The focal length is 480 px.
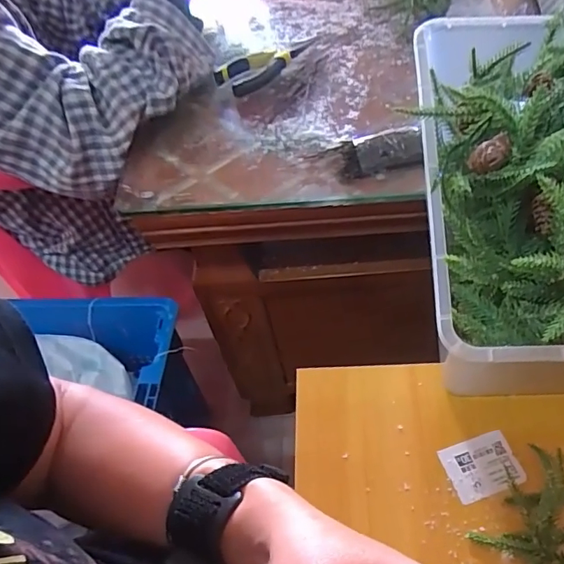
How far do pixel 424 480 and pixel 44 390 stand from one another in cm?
27.0

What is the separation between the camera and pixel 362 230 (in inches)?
22.99

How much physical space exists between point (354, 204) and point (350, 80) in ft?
0.759

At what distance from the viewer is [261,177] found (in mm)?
581

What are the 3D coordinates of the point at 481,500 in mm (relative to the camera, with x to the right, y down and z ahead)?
(156, 169, 332)

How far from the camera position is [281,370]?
0.760 metres

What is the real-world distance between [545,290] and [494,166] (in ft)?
0.290

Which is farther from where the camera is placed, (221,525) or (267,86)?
(267,86)

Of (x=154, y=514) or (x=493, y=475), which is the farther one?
(x=493, y=475)

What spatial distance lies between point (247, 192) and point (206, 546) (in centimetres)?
41.1

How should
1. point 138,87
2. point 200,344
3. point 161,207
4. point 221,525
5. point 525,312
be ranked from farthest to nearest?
1. point 200,344
2. point 138,87
3. point 161,207
4. point 525,312
5. point 221,525

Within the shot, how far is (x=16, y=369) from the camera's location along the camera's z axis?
0.916ft

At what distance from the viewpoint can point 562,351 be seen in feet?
0.864

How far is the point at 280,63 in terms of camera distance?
720mm

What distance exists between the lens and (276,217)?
0.567 metres

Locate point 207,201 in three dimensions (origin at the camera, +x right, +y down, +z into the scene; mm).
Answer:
(-72, -76, 565)

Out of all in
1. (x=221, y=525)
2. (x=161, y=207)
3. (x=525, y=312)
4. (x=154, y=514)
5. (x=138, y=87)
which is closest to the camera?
(x=221, y=525)

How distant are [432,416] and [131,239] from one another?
25.91 inches

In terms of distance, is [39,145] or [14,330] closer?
[14,330]

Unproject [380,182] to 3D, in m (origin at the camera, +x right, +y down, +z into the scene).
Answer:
(0.113, -0.102, 0.558)

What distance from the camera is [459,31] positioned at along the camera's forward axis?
438 millimetres

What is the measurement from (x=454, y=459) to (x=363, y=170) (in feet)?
1.091

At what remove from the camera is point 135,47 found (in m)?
0.657
